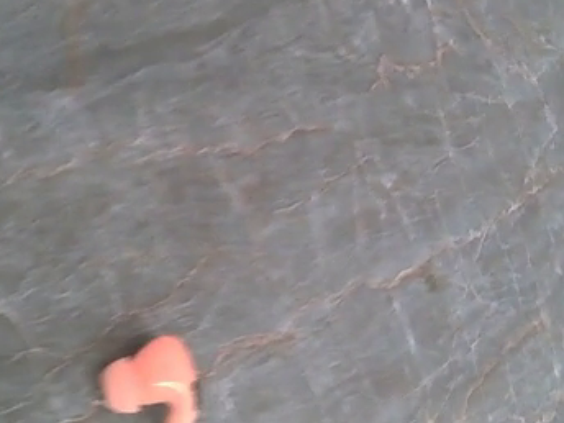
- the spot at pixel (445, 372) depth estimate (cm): 23.0
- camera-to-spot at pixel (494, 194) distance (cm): 25.7
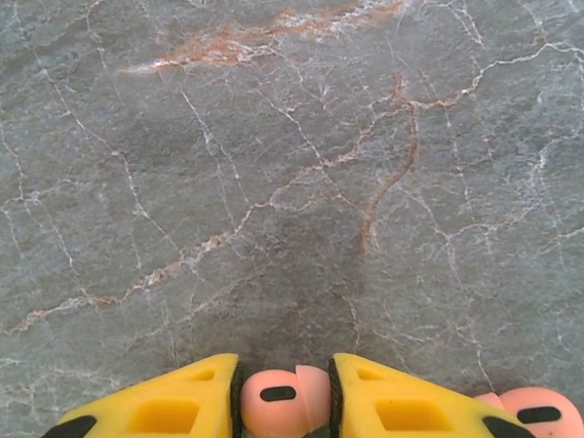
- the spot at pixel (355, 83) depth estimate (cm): 10.1
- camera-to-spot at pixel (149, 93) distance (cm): 10.2
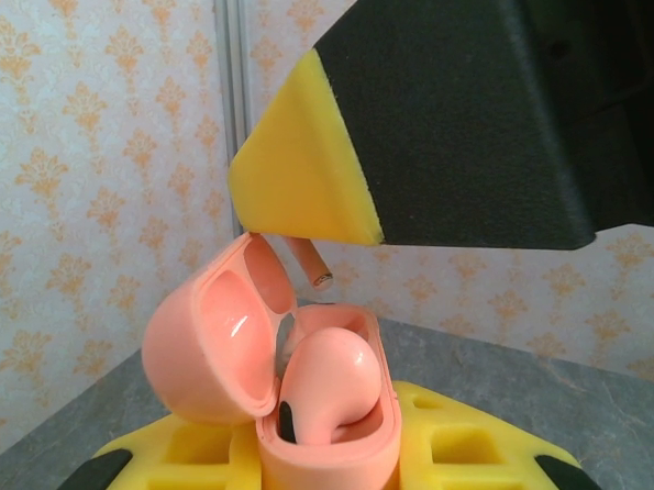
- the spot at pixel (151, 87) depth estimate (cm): 58.0
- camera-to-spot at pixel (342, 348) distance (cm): 6.4
